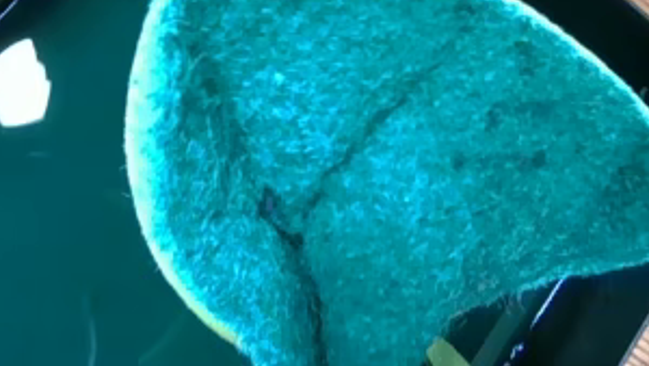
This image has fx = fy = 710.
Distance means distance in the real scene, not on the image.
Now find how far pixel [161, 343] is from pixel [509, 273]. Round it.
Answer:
Close to 13 centimetres.
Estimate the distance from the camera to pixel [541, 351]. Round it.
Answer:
Close to 20 centimetres.
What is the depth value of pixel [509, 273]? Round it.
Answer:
That's 8 centimetres.
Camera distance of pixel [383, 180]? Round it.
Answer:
Close to 9 centimetres.
